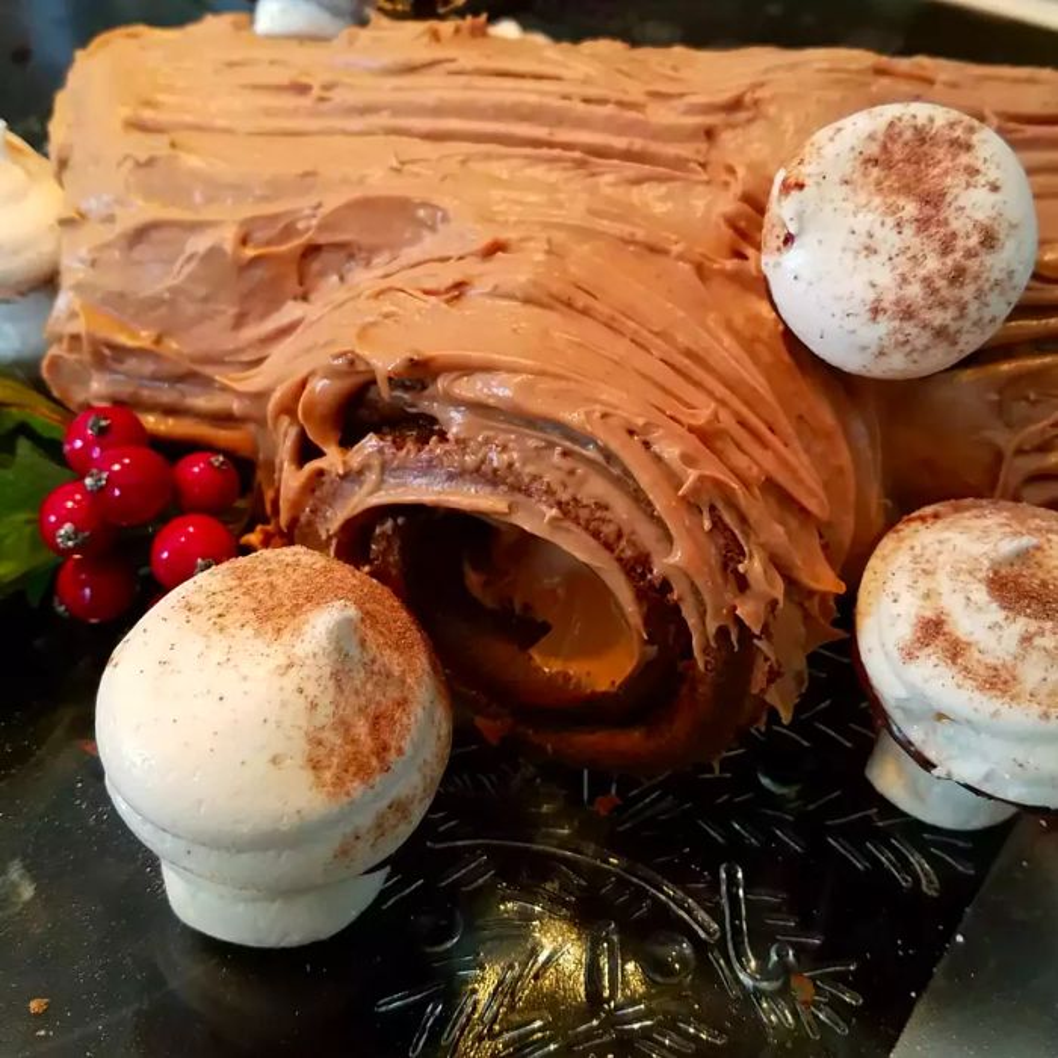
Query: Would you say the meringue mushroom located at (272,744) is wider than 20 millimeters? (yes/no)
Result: yes
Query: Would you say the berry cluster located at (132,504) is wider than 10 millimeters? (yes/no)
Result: yes
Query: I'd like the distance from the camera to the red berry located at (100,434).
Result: about 253 millimeters
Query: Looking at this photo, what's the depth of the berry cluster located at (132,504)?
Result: about 253 millimeters
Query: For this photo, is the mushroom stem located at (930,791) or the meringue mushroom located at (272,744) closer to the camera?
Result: the meringue mushroom
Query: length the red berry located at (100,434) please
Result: about 11 millimeters
